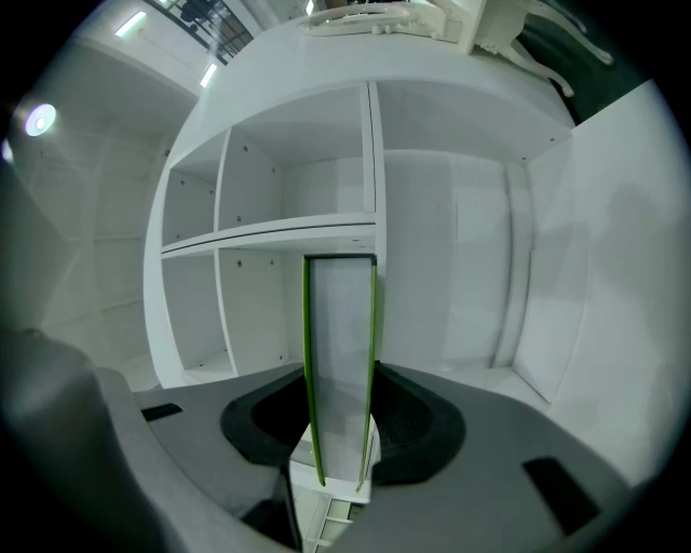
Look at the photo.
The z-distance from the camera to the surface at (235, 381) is 62 millimetres.
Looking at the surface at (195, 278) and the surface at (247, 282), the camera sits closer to the surface at (247, 282).
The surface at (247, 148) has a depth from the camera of 305 millimetres.
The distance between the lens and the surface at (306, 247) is 386 millimetres.
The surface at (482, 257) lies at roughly 398 millimetres from the camera.
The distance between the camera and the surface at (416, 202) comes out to 419 millimetres.
